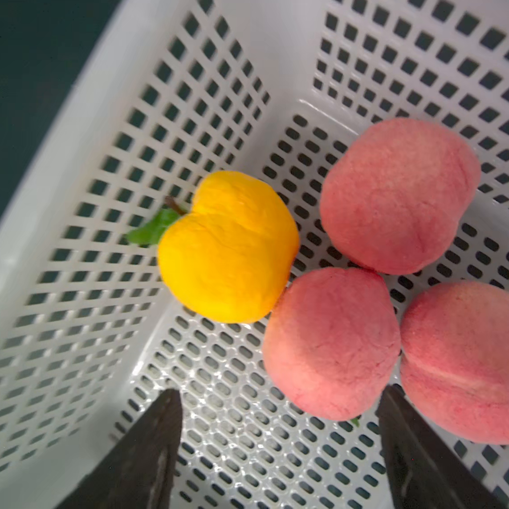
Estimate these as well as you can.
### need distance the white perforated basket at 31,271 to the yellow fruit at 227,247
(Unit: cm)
About 7.9 cm.

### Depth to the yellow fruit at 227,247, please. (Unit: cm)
About 13.5 cm.

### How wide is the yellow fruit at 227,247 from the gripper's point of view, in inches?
About 2.3 in.

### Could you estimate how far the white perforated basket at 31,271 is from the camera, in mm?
About 120 mm.

